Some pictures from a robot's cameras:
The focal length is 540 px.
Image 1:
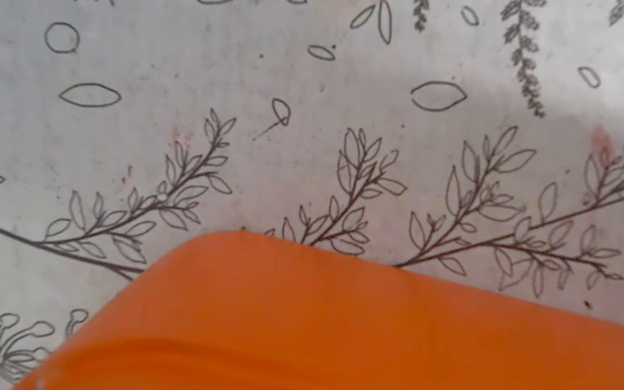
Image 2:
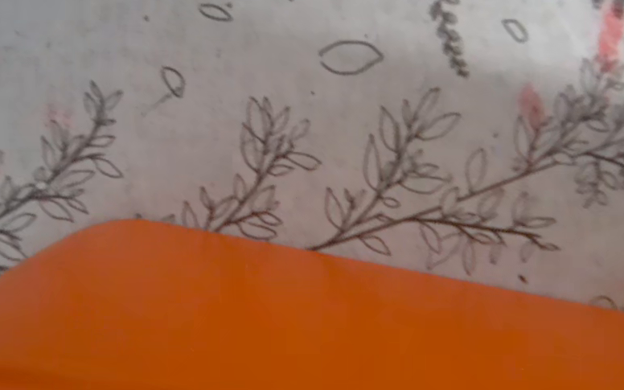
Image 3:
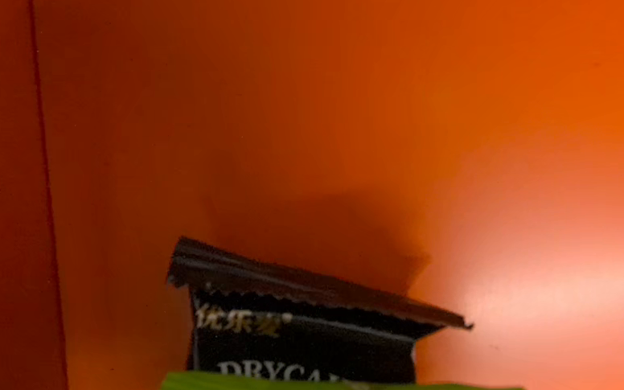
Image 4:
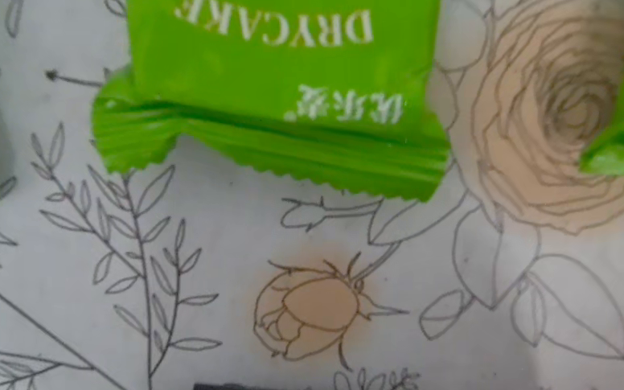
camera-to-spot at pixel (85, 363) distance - 103 mm.
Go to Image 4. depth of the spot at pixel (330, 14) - 75 mm.
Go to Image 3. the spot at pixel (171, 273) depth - 103 mm.
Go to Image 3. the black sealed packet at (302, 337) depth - 100 mm.
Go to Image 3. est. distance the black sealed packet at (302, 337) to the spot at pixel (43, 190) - 57 mm.
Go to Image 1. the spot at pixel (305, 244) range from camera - 107 mm.
